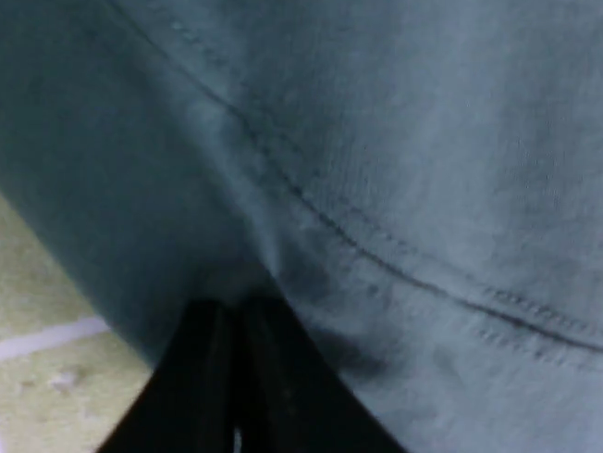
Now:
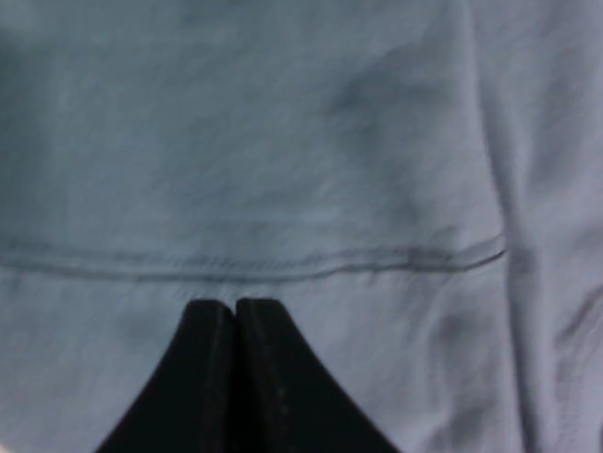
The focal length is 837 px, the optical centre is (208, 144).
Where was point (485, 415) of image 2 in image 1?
out of view
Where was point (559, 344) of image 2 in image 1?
out of view
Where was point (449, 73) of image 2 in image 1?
out of view
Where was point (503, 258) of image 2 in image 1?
out of view
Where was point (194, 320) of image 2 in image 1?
on the gripper
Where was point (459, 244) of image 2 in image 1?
out of view
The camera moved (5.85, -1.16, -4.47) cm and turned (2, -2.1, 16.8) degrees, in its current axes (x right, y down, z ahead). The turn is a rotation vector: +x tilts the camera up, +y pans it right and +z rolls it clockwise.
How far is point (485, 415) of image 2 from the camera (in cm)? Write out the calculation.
Same point in image 1: out of view, so can't triangulate
Estimated depth ~ 21.1 cm
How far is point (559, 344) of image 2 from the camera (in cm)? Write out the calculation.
Same point in image 1: out of view, so can't triangulate
Estimated depth ~ 21.5 cm
